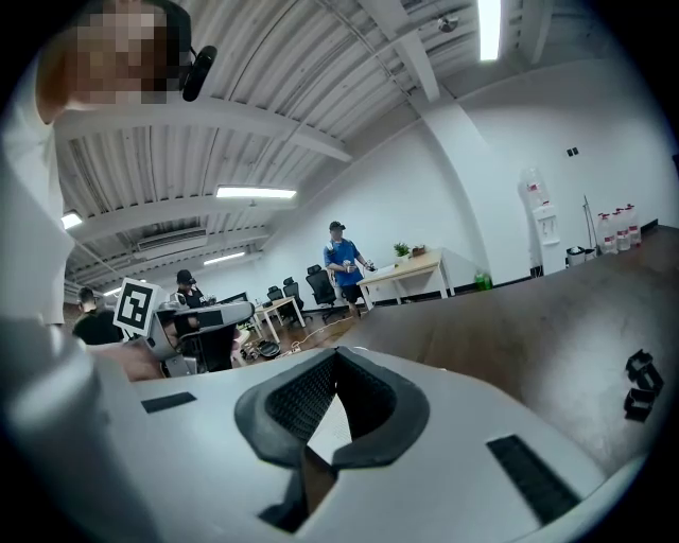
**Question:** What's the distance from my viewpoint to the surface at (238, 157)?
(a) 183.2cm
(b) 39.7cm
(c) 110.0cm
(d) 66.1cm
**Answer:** a

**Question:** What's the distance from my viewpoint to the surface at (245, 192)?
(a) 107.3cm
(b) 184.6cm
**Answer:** b

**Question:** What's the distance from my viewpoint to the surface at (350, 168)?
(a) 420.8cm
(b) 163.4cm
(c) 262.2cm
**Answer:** c

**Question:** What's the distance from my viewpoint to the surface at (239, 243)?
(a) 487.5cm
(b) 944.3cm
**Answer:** a

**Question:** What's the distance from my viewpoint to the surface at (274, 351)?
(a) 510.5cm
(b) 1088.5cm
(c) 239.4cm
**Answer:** c

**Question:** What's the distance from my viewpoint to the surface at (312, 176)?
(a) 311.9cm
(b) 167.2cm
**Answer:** a

